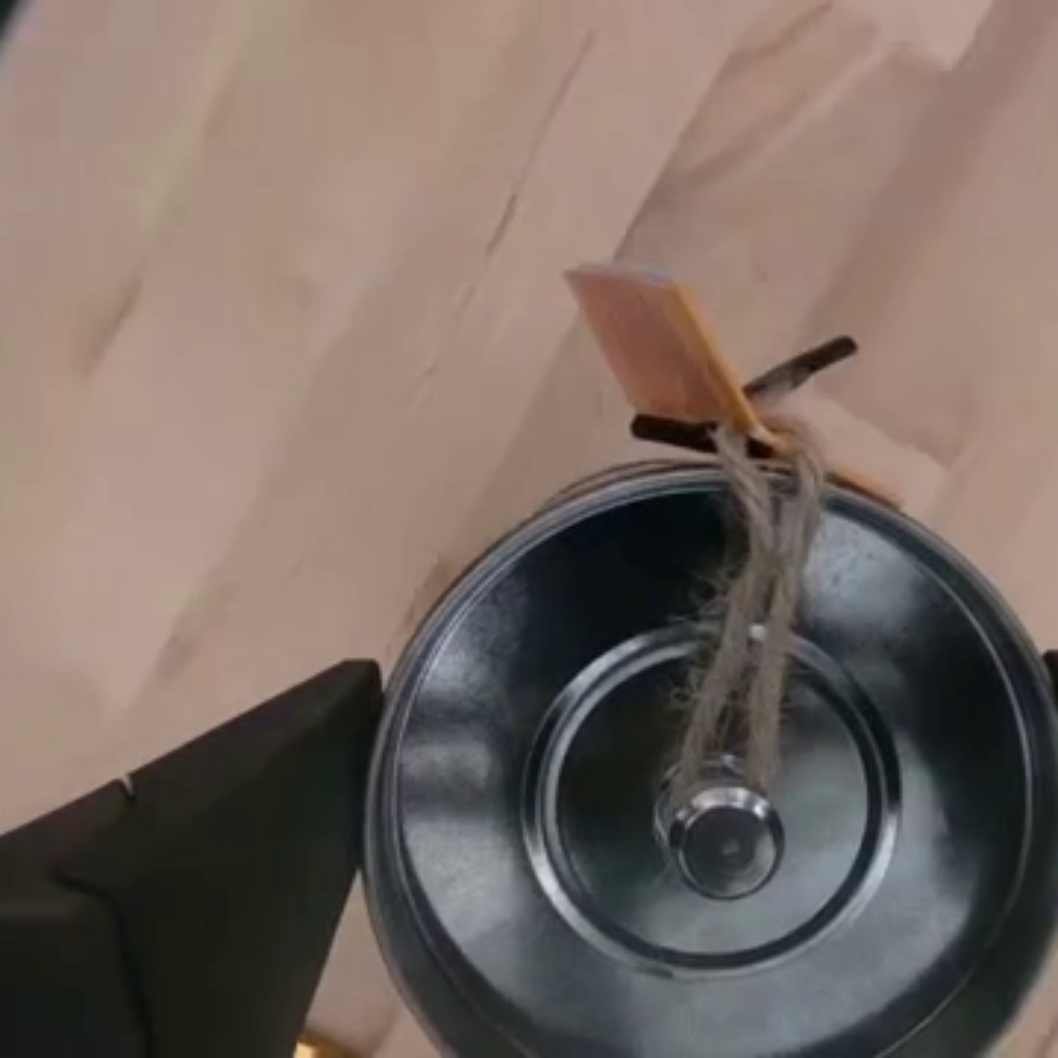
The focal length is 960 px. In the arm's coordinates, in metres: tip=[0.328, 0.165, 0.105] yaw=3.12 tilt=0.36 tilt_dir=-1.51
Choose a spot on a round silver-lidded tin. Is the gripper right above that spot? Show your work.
Round silver-lidded tin: pixel (724, 786)
Going straight down, the gripper lands at: (711, 699)
Error right in the image: about 0.000 m
Error up in the image: about -0.006 m
Image right, in the arm's axes = (cos(yaw), sin(yaw)) = (cos(3.12), sin(3.12)) = (-1.000, 0.022)
Image up, in the arm's axes = (-sin(yaw), cos(yaw)) = (-0.022, -1.000)
Move = error right * image right + error up * image up = 0.000 * (-1.000, 0.022) + (-0.006) * (-0.022, -1.000) = (0.000, 0.006) m
New position = tip + move = (0.328, 0.165) + (0.000, 0.006) = (0.328, 0.171) m
Distance to move = sqrt(0.000^2 + 0.006^2) = 0.006 m
Lined up (within 0.02 m)? 0.006 < 0.02, so yes
